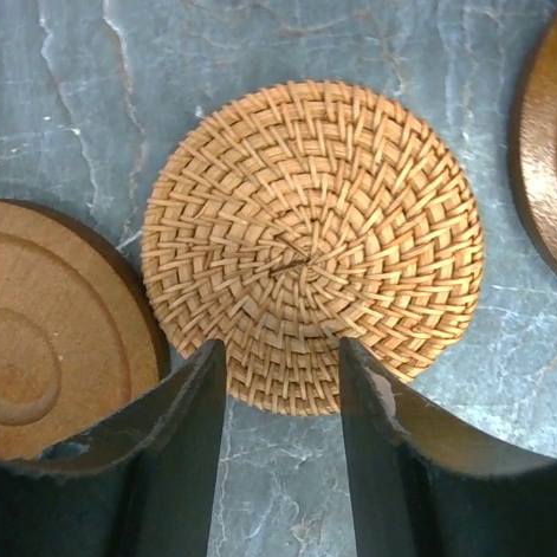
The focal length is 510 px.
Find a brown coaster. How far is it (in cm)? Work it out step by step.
Location: (311, 227)
Edge pixels: (155, 314), (464, 176)
Apparent size = sqrt((464 - 155)**2 + (314 - 176)**2) = 338 px
Actual size ~ 9.8 cm
Depth = focal length * actual size / apparent size = 510 * 9.8 / 338 = 14.8 cm
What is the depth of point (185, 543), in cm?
8.5
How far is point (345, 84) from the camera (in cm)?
13.8
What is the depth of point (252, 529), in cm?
17.5
